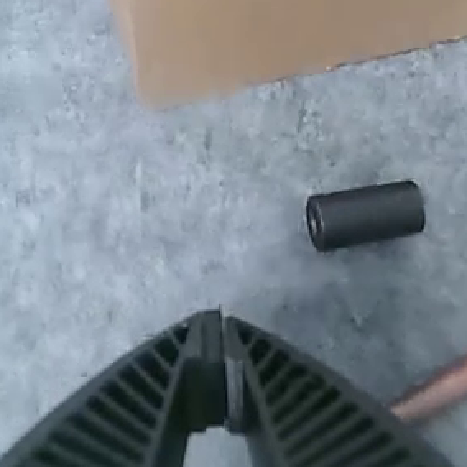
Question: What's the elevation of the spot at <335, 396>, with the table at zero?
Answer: 11.6 cm

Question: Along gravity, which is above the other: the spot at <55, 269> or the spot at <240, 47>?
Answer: the spot at <240, 47>

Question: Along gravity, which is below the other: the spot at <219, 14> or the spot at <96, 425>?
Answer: the spot at <219, 14>

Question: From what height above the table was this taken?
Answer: 22.6 cm

